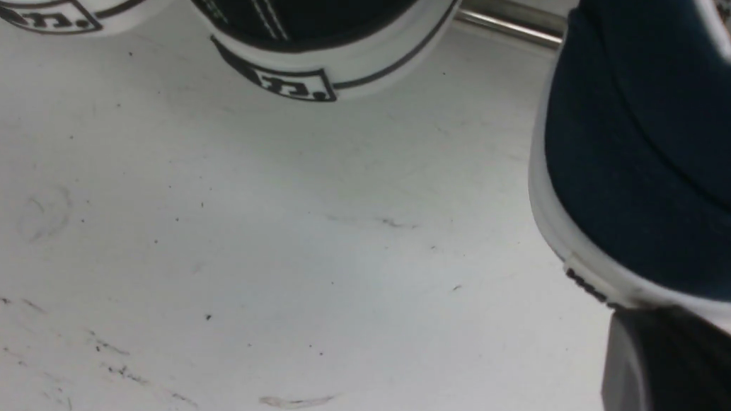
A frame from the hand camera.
Q1. Could you estimate how much farther pixel (112, 109) is from the camera than pixel (726, 387)?
A1. 18.5 cm.

Q2. At what distance from the camera does pixel (649, 348) appear?
A2. 9.1 cm.

Q3. Camera-to-pixel (277, 360) range?
A3. 22.5 cm.

Q4. From this vantage point, how far off is pixel (564, 281)?
A4. 22.0 cm.

Q5. What depth does the camera see pixel (187, 238) at?
A5. 24.4 cm.

Q6. How far is pixel (594, 307) from where the picture was taken?
A6. 21.6 cm.

Q7. Quick check: how far is pixel (649, 348) from pixel (187, 238)?
A7. 18.7 cm.

